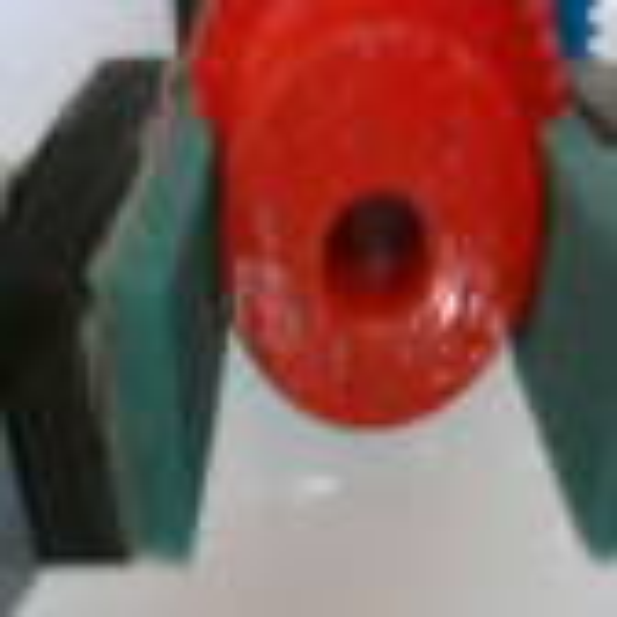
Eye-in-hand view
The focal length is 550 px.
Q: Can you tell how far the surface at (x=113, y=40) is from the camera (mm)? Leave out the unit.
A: 303
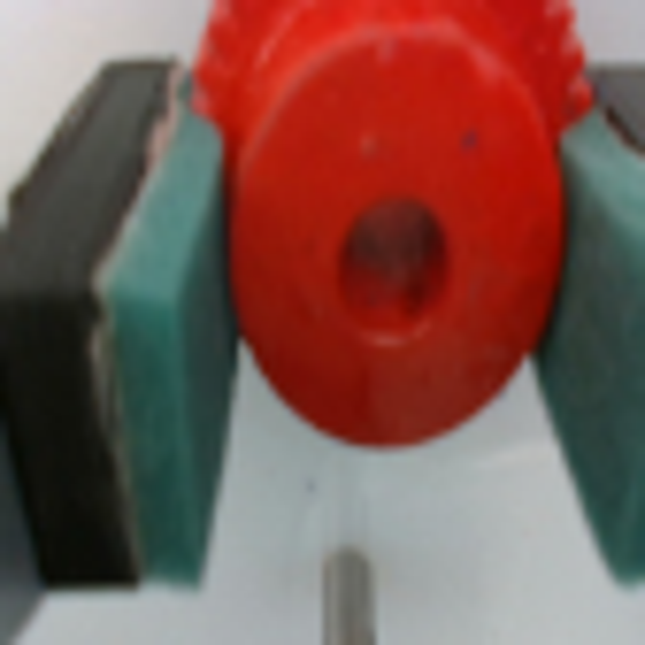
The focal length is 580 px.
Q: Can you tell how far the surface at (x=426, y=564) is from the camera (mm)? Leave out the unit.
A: 312
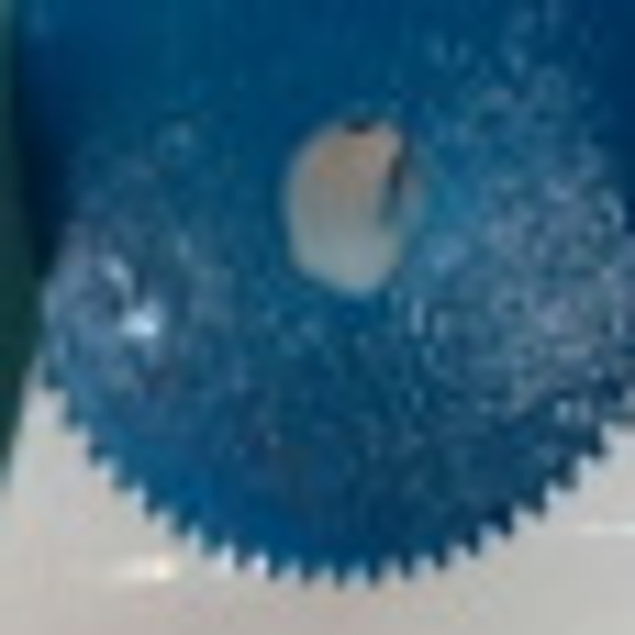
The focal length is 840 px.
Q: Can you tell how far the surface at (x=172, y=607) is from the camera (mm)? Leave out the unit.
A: 386
